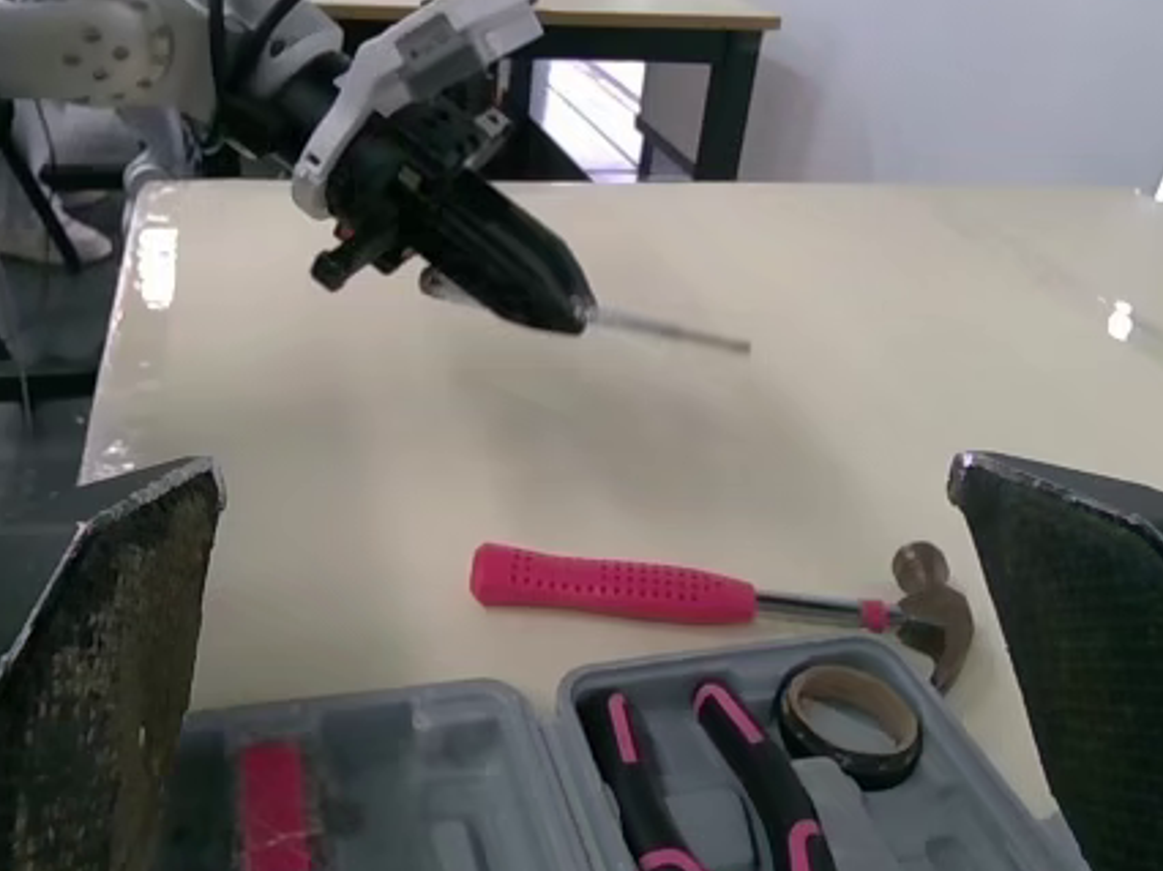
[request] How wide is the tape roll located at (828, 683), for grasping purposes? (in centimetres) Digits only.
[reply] 4.2
